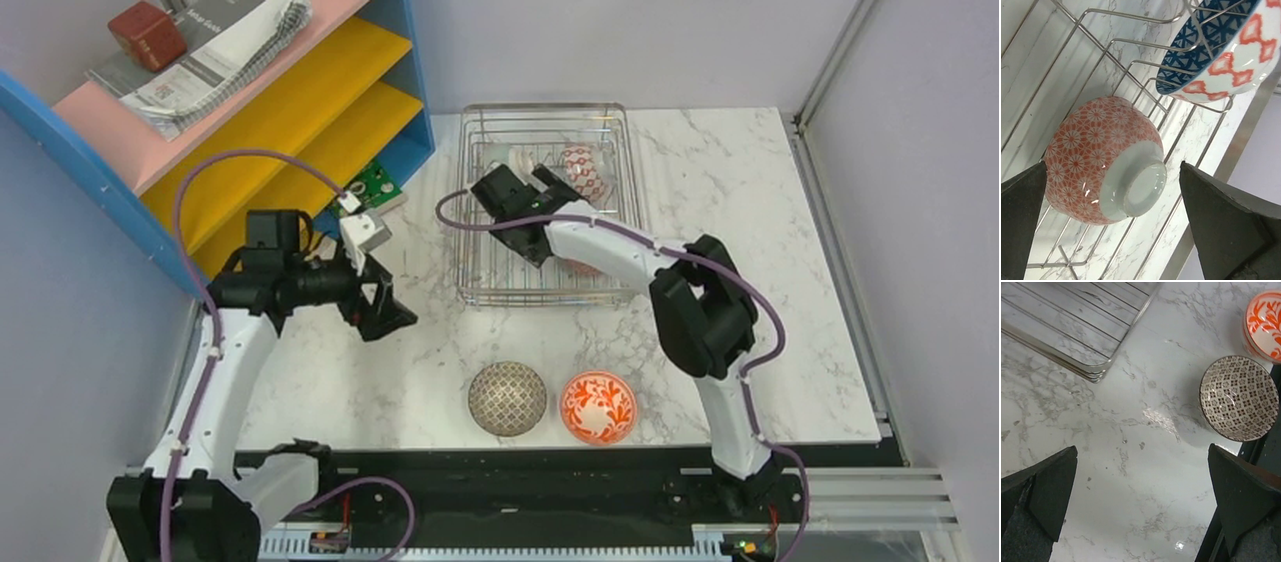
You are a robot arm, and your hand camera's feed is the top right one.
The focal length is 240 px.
(1) Operator check: the blue patterned bowl at column 1218, row 39 left or right of TCP?
Solution: Right
(2) Tell the distance of the fingers tips to the red-orange floral bowl at column 1098, row 160.
Solution: 0.019m
(3) With 0.062m more along my pointing direction, would I still be short of the blue patterned bowl at column 1218, row 39? (yes/no)
Solution: Yes
